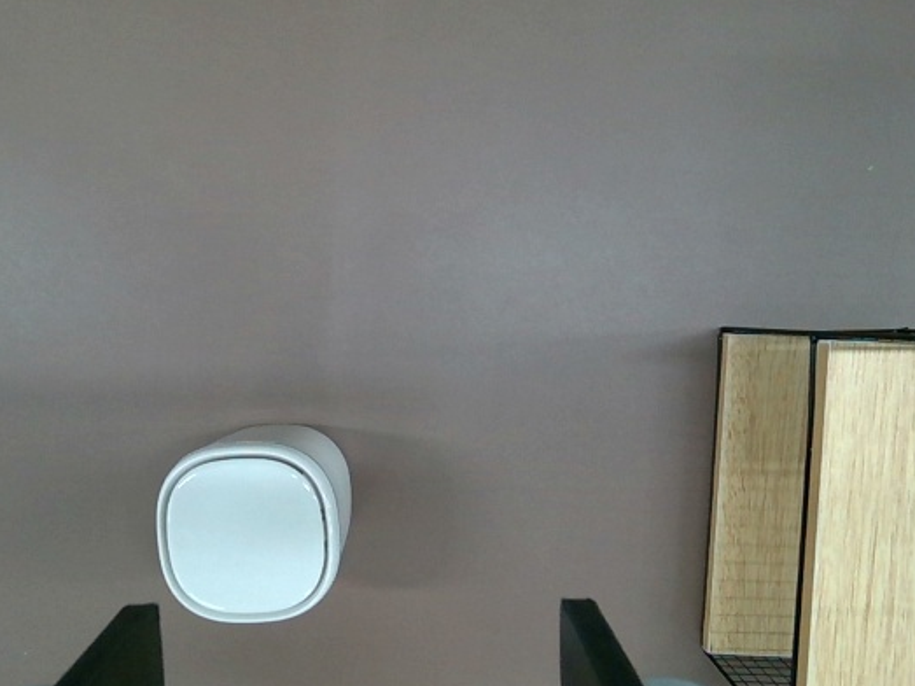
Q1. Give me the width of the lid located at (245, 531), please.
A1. 4.7 inches

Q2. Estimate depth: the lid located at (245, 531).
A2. 19.0 inches

